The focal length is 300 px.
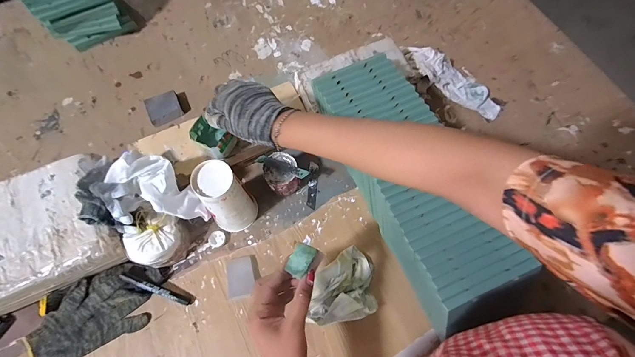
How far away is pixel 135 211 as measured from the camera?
489 mm

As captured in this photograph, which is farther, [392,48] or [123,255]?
[392,48]

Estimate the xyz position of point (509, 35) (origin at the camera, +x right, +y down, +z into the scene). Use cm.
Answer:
(48.6, -36.3, 77.0)

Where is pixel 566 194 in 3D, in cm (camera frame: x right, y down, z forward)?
(17.3, 1.1, 21.1)

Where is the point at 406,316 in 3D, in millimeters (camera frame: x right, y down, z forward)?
(158, 243, 535)

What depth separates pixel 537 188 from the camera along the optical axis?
229 mm

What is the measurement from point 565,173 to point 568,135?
583mm

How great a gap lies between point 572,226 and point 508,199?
0.051 meters

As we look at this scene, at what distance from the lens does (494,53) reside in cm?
75.8

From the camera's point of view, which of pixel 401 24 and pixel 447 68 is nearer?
pixel 447 68

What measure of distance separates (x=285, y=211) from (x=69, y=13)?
62.5cm

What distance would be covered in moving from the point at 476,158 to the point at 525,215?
0.064 meters

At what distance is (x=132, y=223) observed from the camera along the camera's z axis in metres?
0.482

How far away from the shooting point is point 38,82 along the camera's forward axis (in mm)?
700

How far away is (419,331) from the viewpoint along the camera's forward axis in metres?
0.528

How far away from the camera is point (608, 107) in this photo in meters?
0.683

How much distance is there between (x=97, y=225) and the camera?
1.635 feet

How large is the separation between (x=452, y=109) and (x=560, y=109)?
0.246 meters

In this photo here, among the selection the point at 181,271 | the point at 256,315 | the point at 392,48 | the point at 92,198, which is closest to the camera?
the point at 256,315

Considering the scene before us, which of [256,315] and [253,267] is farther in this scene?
[253,267]

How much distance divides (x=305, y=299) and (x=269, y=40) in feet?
2.090

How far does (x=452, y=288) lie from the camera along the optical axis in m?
0.402

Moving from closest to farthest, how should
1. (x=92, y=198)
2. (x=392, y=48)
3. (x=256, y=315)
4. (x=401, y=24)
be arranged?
(x=256, y=315)
(x=92, y=198)
(x=392, y=48)
(x=401, y=24)
